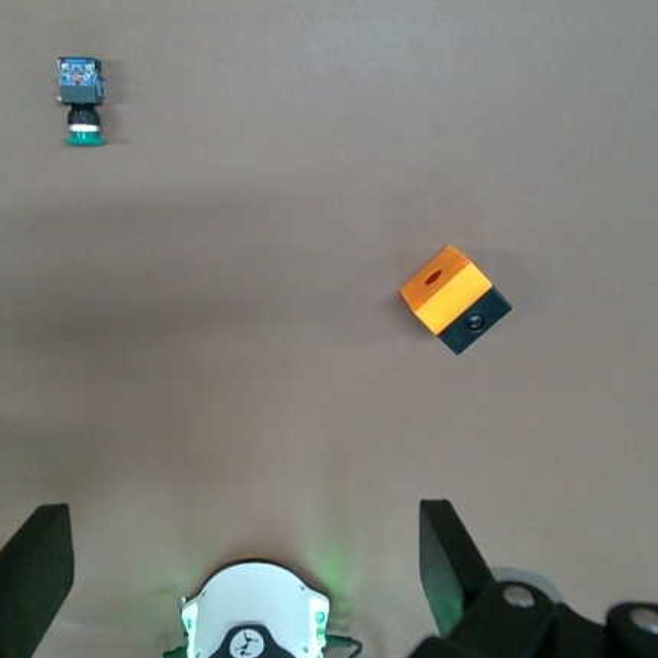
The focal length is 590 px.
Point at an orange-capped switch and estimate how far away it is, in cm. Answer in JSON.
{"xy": [450, 294], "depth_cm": 56.0}
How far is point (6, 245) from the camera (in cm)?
61.6
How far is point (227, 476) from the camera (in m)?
0.707
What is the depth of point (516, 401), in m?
0.681
